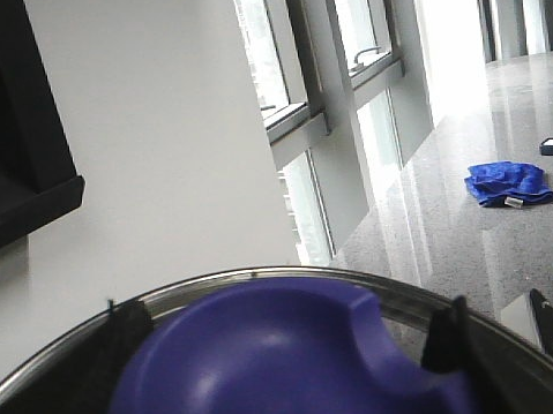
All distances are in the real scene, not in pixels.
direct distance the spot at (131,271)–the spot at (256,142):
27 cm
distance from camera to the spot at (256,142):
74 cm
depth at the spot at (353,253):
93 cm
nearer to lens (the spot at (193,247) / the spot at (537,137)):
the spot at (193,247)
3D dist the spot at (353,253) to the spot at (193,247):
38 cm
